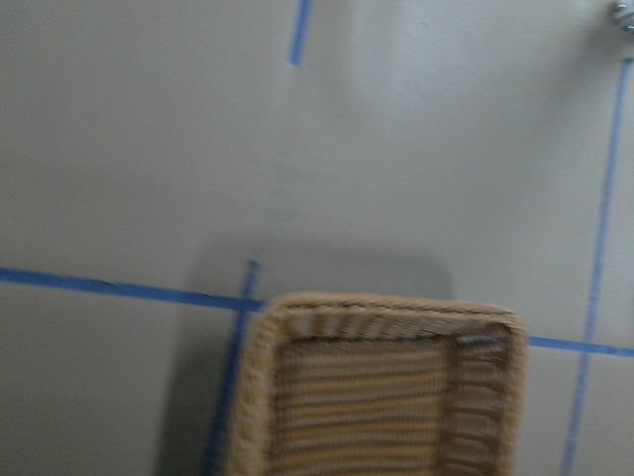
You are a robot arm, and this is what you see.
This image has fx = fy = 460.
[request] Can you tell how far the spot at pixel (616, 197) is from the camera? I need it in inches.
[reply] 21.5 in
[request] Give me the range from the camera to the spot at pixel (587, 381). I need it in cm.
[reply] 52.7 cm
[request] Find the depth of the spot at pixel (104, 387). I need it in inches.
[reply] 13.1 in
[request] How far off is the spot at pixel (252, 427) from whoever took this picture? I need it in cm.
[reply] 30.6 cm
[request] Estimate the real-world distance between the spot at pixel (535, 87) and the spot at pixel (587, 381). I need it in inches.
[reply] 13.2 in
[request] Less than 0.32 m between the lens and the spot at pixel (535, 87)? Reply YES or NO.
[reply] NO
